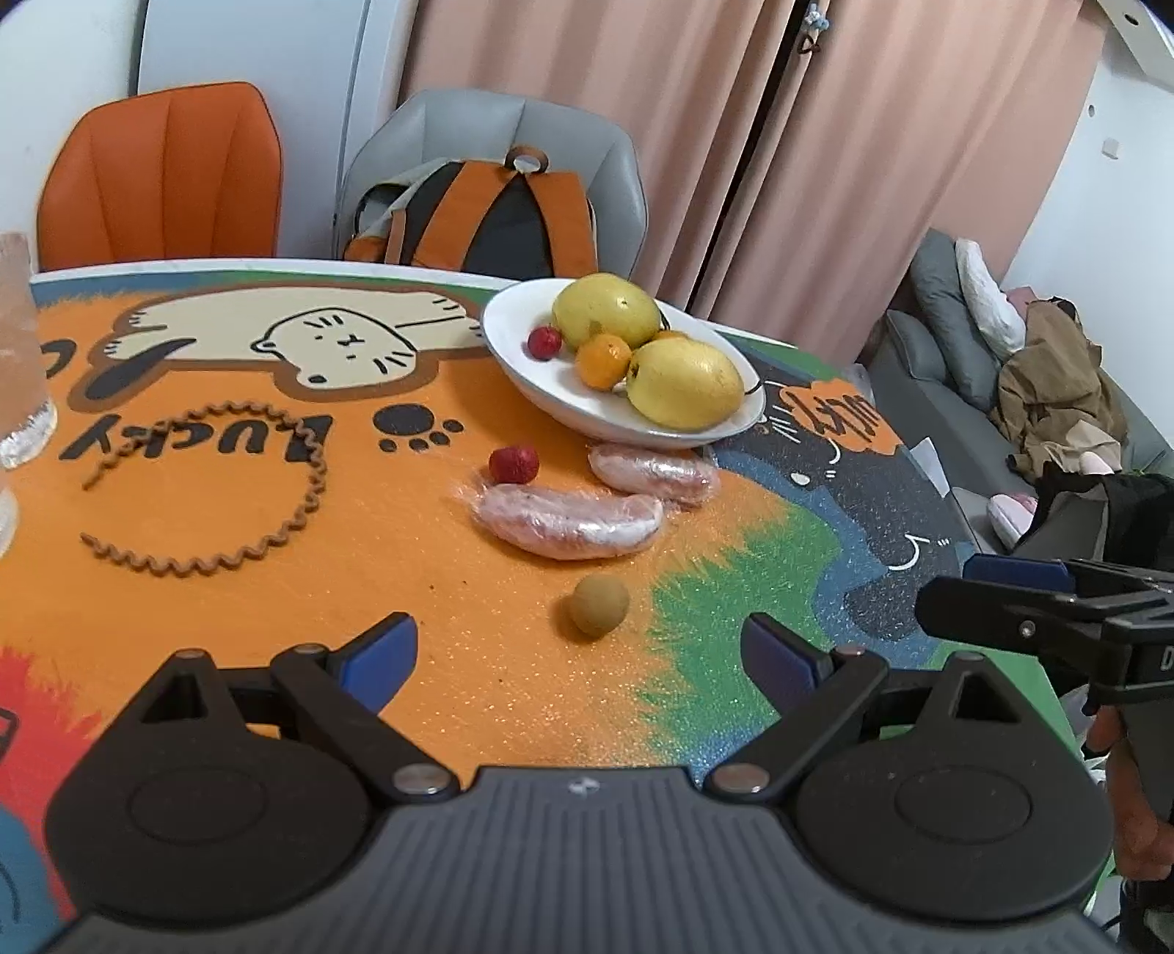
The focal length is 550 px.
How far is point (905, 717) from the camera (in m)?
0.083
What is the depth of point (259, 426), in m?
0.278
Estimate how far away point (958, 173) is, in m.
1.428
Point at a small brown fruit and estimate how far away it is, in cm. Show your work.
Pixel: (600, 604)
Opposite edges: (573, 624), (624, 583)
Apparent size = √((624 - 573)² + (624 - 583)²) = 65 px
Real size ≈ 2.9 cm
Distance from the camera = focal length · real size / apparent size = 550 · 2.9 / 65 = 24.5 cm
